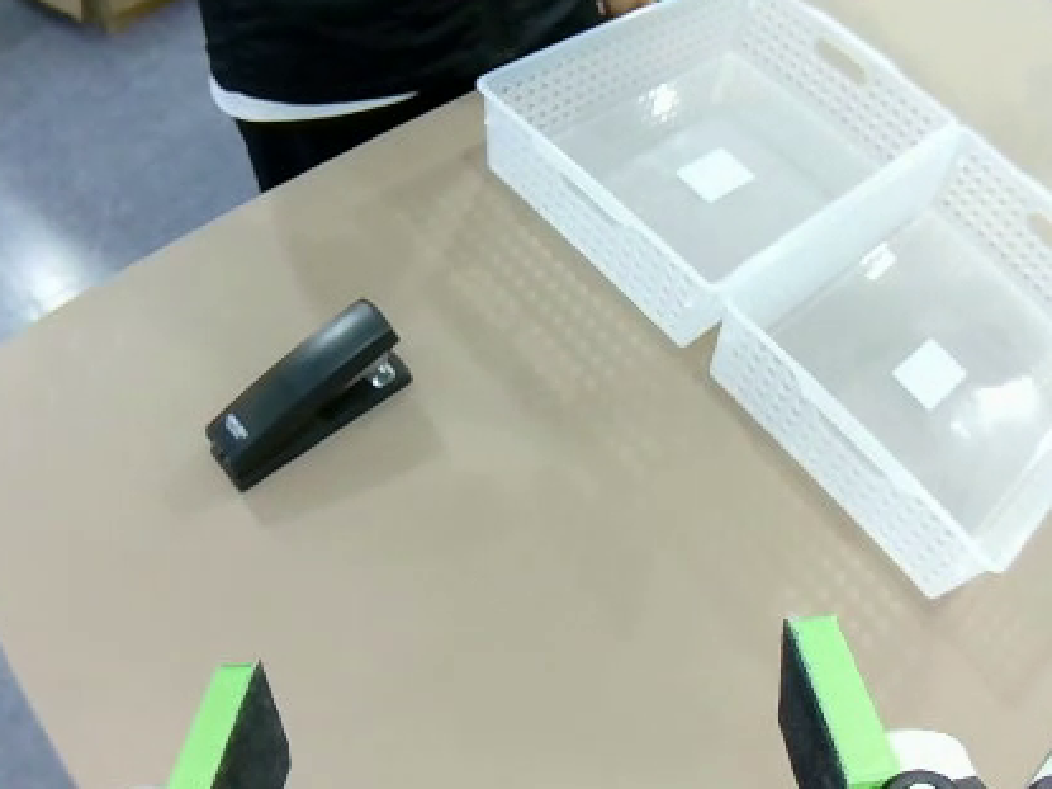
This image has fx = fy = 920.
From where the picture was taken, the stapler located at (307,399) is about 18.7in away.
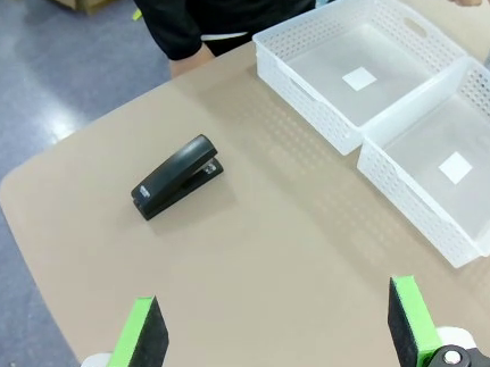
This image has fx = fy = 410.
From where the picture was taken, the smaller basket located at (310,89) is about 20.6in away.
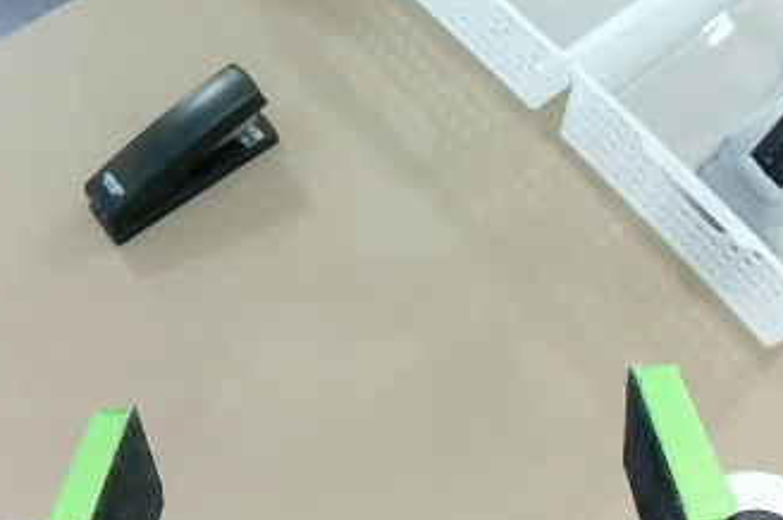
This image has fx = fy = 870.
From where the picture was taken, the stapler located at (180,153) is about 18.6in away.
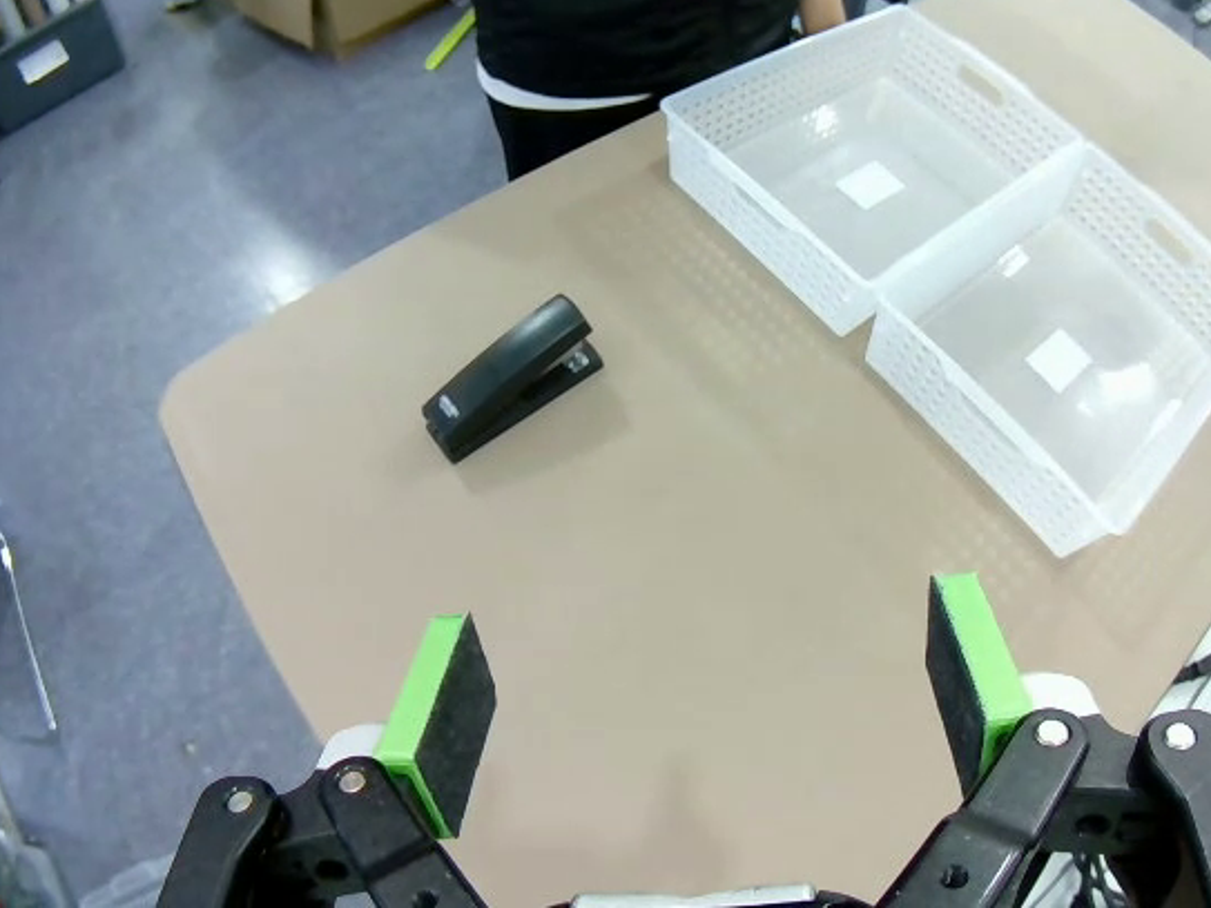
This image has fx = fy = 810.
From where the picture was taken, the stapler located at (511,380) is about 18.7in away.
